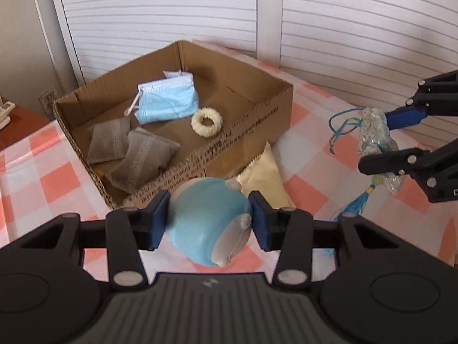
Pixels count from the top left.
Which side edge of the image, right or left, would the cardboard box at [97, 102] reach if pushed sideways along the longest route out? Answer in JSON. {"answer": "right"}
If the round blue soft toy is ranked as more distant from the camera than the blue face mask, is that ranking correct or wrong? Answer in JSON. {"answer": "wrong"}
Switching sharp focus from the round blue soft toy to the blue face mask, should the focus distance move farther or nearer? Answer in JSON. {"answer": "farther"}
